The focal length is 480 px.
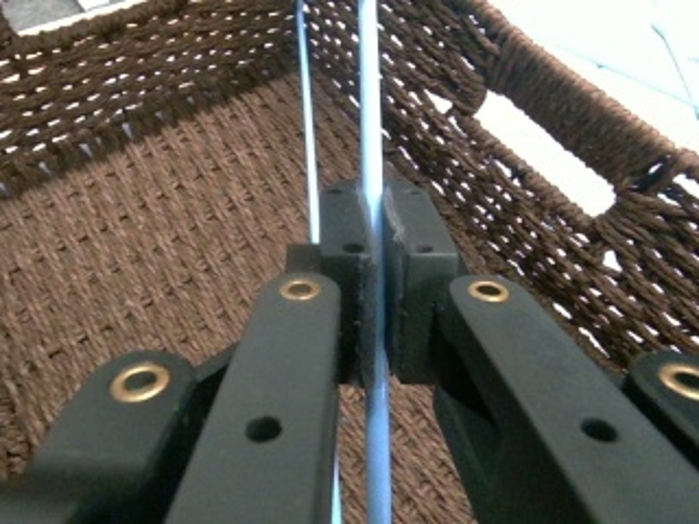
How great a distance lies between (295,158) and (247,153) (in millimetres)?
29

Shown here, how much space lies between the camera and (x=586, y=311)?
24.3 cm

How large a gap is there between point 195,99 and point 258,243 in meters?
0.11

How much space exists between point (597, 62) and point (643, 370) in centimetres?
41.2

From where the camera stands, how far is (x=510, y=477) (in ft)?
0.20

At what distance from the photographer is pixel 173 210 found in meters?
0.26

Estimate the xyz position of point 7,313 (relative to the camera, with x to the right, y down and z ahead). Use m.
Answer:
(-0.159, 0.024, 0.215)

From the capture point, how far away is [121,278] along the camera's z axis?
9.17 inches

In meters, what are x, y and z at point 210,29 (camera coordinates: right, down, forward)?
(-0.081, -0.136, 0.274)

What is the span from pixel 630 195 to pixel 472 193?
3.14 inches

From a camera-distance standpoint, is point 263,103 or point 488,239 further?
point 263,103

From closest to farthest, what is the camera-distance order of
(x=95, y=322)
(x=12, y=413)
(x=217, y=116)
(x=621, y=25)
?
1. (x=12, y=413)
2. (x=95, y=322)
3. (x=217, y=116)
4. (x=621, y=25)

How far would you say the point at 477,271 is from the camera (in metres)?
0.27

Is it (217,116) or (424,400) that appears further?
(217,116)

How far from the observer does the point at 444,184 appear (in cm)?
27.9

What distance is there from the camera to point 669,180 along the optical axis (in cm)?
18.8

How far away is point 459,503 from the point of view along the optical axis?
20.8 centimetres
